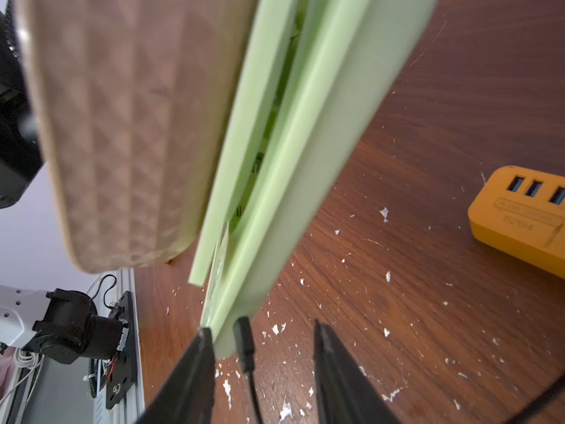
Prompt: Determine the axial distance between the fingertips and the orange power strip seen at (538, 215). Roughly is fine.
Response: The orange power strip seen at (538, 215) is 8 centimetres ahead.

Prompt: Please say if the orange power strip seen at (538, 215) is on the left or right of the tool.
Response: Right for the orange power strip seen at (538, 215).

